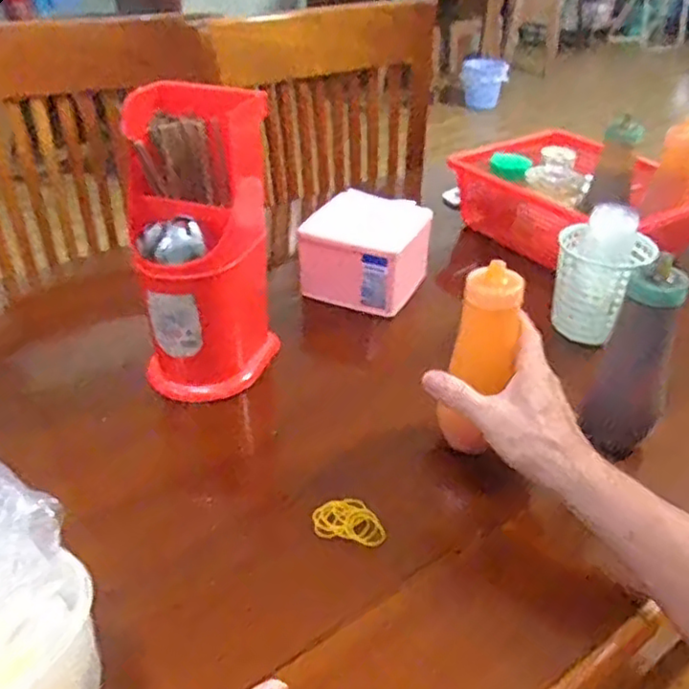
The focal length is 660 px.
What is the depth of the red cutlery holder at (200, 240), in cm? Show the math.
Edge pixels: (190, 82), (206, 402)
Real size ~ 30.8 cm
Size in pixels = sqrt((206 - 190)**2 + (402 - 82)**2) = 320 px
Depth = focal length * real size / size in pixels = 660 * 30.8 / 320 = 63.5 cm
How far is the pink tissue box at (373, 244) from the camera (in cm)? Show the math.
Edge pixels: (297, 250), (428, 250)
Real size ~ 16.2 cm
Size in pixels = 428 - 297 = 131 px
Depth = focal length * real size / size in pixels = 660 * 16.2 / 131 = 81.6 cm
